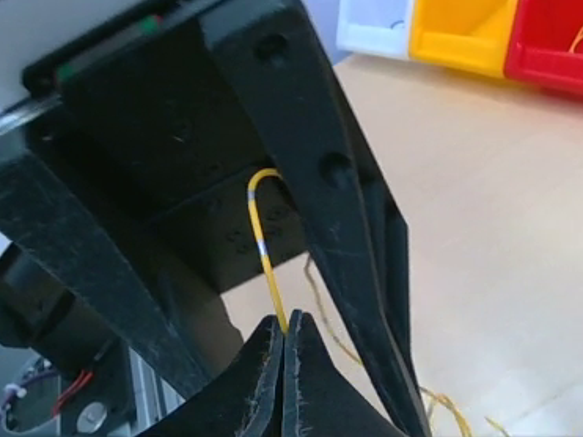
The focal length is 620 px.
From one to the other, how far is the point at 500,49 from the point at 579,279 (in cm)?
23.2

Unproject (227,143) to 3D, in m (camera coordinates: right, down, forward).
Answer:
(-0.017, -0.020, 0.169)

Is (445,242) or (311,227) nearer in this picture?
(311,227)

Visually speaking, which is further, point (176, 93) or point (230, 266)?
point (230, 266)

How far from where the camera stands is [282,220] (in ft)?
0.65

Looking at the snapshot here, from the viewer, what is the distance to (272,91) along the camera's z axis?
0.14 metres

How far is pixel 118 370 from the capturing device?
52.8 cm

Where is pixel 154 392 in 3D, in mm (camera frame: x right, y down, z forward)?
(-110, 139, 495)

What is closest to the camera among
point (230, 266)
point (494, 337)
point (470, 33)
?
point (230, 266)

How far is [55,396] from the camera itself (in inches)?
21.81

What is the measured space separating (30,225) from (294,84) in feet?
0.24

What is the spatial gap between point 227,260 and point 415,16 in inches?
18.94

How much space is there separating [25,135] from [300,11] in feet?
0.23

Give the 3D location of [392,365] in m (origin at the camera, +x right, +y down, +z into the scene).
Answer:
(0.026, 0.038, 0.157)

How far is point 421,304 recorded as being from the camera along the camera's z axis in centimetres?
43.6

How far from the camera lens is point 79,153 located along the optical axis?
156 millimetres

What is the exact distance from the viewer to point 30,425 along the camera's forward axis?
0.54 meters

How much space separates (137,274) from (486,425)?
0.875 ft

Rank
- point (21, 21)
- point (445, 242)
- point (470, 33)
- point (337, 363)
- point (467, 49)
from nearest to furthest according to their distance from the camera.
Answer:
point (21, 21)
point (337, 363)
point (445, 242)
point (467, 49)
point (470, 33)

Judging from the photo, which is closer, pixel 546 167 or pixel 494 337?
pixel 494 337

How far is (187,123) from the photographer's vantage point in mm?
160

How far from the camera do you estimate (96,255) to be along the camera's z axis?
6.12 inches

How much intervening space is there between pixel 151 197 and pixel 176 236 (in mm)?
16
